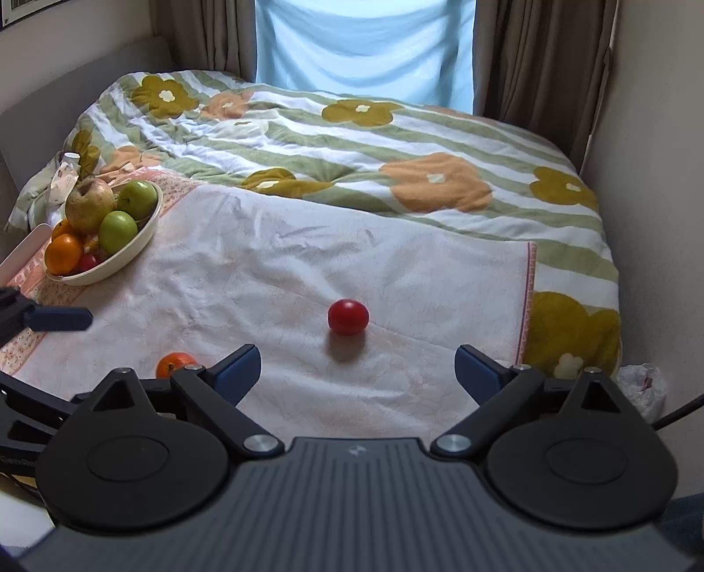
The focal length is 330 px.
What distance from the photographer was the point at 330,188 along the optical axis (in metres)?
0.71

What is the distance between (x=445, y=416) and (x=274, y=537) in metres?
0.21

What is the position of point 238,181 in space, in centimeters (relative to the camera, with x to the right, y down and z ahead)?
(-30.6, -23.5, 79.5)

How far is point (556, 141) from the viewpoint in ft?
3.63

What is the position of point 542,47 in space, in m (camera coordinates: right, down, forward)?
(0.721, -0.868, 0.889)

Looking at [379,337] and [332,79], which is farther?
[332,79]

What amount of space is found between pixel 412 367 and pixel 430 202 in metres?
0.53

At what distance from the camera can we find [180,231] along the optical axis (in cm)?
36.1

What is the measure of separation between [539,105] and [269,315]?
1.34 meters

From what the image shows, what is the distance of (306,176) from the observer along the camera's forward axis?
31.43 inches

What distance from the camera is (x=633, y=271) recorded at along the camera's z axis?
64.7 centimetres

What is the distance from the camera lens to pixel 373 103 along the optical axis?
1.08 metres

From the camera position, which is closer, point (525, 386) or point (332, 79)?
point (525, 386)

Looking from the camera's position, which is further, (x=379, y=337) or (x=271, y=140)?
(x=271, y=140)

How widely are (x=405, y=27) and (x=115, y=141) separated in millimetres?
1292

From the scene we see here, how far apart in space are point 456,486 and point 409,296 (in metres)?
0.25

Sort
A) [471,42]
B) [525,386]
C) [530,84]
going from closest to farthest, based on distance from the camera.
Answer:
1. [525,386]
2. [530,84]
3. [471,42]

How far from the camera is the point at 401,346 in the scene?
0.859ft

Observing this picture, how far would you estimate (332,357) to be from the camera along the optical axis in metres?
0.26

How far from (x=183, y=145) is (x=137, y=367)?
0.99 m

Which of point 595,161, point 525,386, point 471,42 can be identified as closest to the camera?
point 525,386

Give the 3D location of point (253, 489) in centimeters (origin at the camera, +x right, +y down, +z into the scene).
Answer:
(-1.7, 3.6, 4.4)

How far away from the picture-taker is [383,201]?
69.7 centimetres
